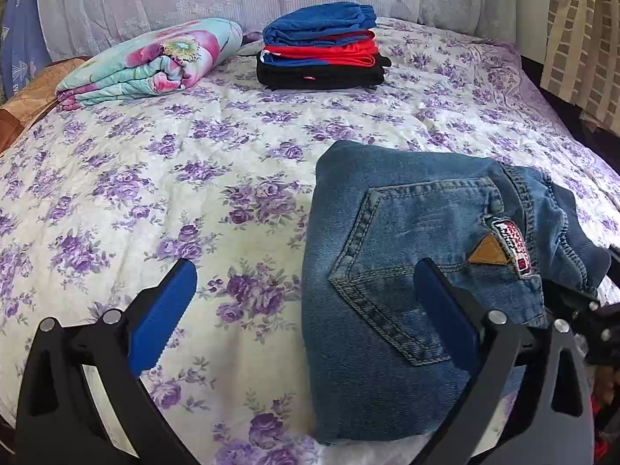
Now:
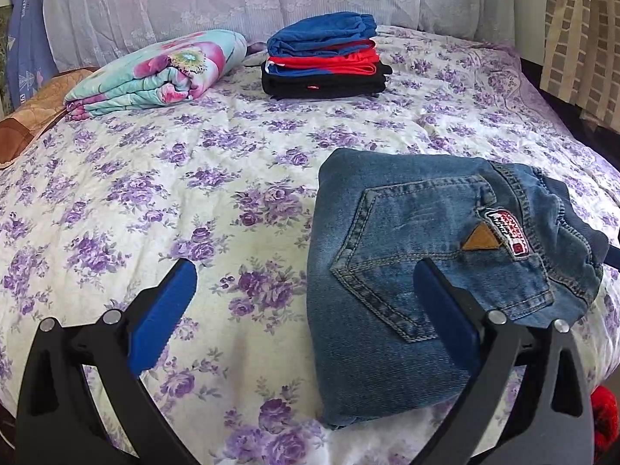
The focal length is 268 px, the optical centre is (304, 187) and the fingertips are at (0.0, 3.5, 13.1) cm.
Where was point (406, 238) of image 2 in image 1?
[411, 247]
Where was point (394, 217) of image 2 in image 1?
[399, 221]
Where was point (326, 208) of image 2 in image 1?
[324, 208]
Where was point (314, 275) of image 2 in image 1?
[310, 283]
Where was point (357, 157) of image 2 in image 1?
[361, 152]
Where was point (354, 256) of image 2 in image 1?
[355, 265]
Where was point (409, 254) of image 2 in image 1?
[415, 265]
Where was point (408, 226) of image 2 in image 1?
[414, 232]
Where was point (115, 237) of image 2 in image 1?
[100, 234]
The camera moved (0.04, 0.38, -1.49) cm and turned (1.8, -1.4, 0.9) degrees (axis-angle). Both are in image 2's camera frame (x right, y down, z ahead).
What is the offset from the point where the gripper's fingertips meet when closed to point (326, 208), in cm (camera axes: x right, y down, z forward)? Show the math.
Same point in image 1: (324, 208)
Lens distortion: small
Without the rotation = (324, 208) rotated by (-1.8, 1.4, -0.9) degrees = (331, 216)
Disparity in y = 216 - 208 = 8 px, too small to triangulate
Depth ≈ 17.0 cm
Right of the camera = (x - centre x) × depth / focal length = (326 - 304) × 17.0 / 268 = 1.4 cm
Down from the camera = (y - centre y) × depth / focal length = (208 - 187) × 17.0 / 268 = 1.3 cm
From the fingertips = (right, down, depth) - fingertips = (1.4, 1.3, 17.0) - (0.0, 3.5, 13.1) = (1.4, -2.2, 3.9) cm
Between the fingers? no
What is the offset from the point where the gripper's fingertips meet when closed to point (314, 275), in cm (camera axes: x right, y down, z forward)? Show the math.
Same point in image 1: (310, 283)
Lens distortion: small
Without the rotation = (310, 283) rotated by (-1.8, 1.4, -0.9) degrees = (318, 293)
Disparity in y = 293 - 275 = 18 px
Pixels from centre = 293 - 187 = 106 px
Depth = (focal length × move down - pixels from centre × move ahead) / disparity = (268 × 0.38 - 106 × (-1.49)) / 18 = (101.84 - (-157.94)) / 18 = 259.78 / 18 = 14.4 cm
Right of the camera ≈ 0.6 cm
Down from the camera ≈ 4.9 cm
From the fingertips = (right, down, depth) - fingertips = (0.6, 4.9, 14.4) - (0.0, 3.5, 13.1) = (0.6, 1.4, 1.3) cm
Between the fingers? maybe
